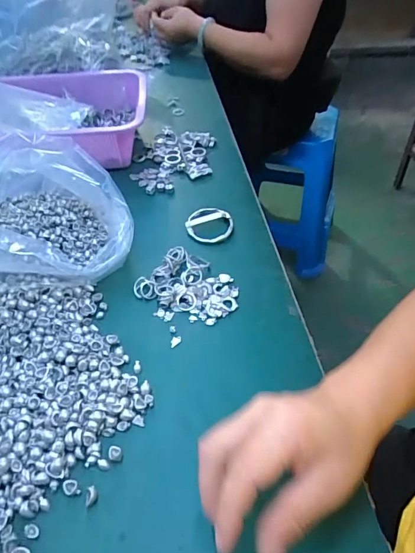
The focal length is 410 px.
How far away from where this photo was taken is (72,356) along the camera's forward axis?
15.24 inches

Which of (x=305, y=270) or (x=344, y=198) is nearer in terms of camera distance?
(x=305, y=270)

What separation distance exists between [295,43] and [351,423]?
2.768ft

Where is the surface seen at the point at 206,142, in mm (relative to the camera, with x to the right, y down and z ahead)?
(-2, -216, 662)

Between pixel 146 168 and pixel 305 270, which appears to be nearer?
pixel 146 168

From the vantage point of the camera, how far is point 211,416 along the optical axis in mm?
362

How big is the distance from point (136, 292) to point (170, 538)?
0.240 metres

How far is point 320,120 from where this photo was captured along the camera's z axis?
108.2cm

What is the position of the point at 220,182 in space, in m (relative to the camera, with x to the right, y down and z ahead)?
(0.018, -0.137, 0.599)

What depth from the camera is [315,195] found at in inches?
49.27

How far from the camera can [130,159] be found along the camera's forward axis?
63.6 cm

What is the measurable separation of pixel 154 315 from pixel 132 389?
91 mm

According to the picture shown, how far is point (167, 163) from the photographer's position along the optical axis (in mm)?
630

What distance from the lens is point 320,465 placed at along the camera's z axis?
0.775 ft

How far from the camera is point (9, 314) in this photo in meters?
0.414

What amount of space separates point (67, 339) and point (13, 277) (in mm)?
96

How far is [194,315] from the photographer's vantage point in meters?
0.431

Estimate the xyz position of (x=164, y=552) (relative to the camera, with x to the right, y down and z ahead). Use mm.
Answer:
(-30, 191, 285)

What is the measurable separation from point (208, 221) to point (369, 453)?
33.6 cm

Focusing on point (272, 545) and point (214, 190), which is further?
point (214, 190)

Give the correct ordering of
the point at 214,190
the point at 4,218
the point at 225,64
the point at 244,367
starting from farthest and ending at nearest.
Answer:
the point at 225,64 > the point at 214,190 > the point at 4,218 > the point at 244,367

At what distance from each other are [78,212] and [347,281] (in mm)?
1059

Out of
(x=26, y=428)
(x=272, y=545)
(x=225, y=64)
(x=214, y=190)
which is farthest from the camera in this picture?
(x=225, y=64)
